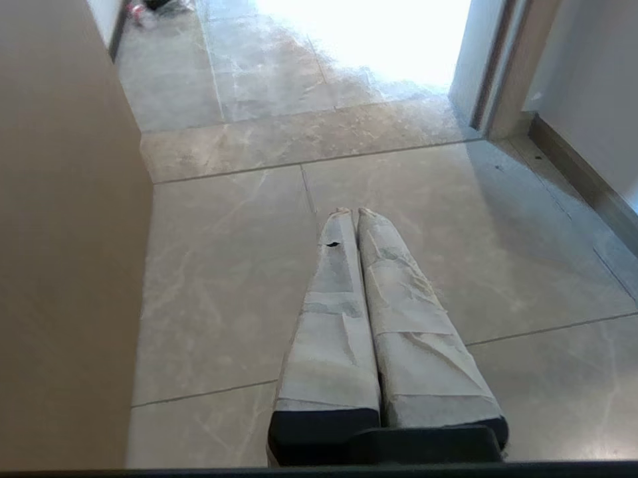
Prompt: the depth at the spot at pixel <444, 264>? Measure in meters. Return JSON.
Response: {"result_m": 0.961}

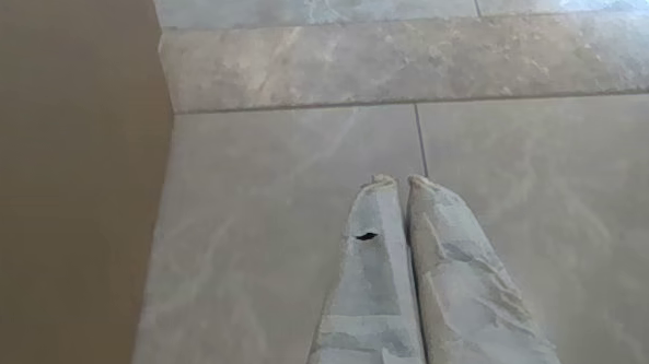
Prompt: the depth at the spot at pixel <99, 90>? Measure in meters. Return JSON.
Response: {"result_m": 0.840}

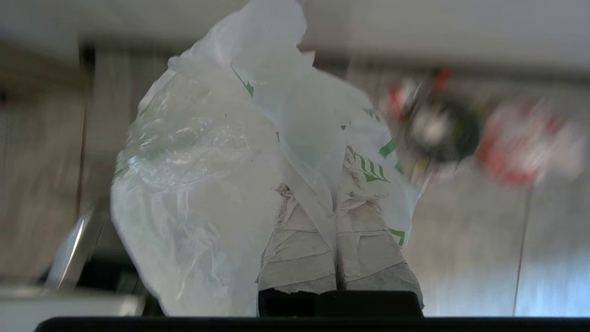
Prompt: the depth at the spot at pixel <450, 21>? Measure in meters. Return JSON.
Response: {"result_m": 0.500}

